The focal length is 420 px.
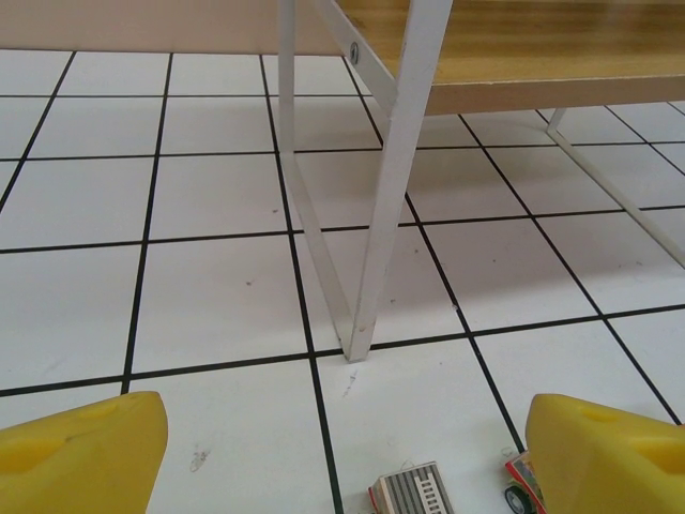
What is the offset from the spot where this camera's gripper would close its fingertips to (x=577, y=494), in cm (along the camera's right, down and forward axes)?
(4.1, 0.8, -1.9)

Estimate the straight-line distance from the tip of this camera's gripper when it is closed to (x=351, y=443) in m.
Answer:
0.133

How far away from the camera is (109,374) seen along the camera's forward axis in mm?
223

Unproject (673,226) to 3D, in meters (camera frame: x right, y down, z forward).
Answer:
(0.287, -0.028, 0.361)

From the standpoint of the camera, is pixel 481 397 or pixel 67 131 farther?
pixel 67 131

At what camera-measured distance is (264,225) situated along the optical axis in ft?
1.018

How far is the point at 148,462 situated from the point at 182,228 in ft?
0.766

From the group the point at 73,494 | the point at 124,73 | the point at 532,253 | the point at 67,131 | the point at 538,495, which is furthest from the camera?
the point at 124,73

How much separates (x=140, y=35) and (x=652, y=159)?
0.562 metres

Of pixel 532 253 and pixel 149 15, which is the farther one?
pixel 149 15

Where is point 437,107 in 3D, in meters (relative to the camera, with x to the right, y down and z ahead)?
(0.032, -0.050, 0.140)

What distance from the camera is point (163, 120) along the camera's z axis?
15.22 inches

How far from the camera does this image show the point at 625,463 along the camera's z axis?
2.50 inches

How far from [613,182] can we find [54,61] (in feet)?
1.881

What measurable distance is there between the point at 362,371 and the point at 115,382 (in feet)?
0.434

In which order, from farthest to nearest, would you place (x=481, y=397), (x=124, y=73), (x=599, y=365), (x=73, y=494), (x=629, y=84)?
(x=124, y=73)
(x=599, y=365)
(x=481, y=397)
(x=629, y=84)
(x=73, y=494)

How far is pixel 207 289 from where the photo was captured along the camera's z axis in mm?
267

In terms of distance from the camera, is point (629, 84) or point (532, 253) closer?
point (629, 84)

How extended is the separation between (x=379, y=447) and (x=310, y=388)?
0.154 ft

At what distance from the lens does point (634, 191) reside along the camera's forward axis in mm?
391

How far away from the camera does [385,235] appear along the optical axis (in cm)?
17.5

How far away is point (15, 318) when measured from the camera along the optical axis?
239mm

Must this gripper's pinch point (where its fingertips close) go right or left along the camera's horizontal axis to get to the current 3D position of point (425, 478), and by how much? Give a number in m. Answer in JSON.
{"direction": "right", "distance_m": 0.033}

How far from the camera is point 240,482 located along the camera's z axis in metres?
0.196

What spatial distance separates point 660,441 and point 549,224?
1.003ft

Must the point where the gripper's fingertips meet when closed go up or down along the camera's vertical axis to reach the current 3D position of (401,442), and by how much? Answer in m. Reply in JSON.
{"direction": "down", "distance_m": 0.060}

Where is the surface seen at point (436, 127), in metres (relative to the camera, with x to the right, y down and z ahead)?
(0.097, -0.133, 0.429)
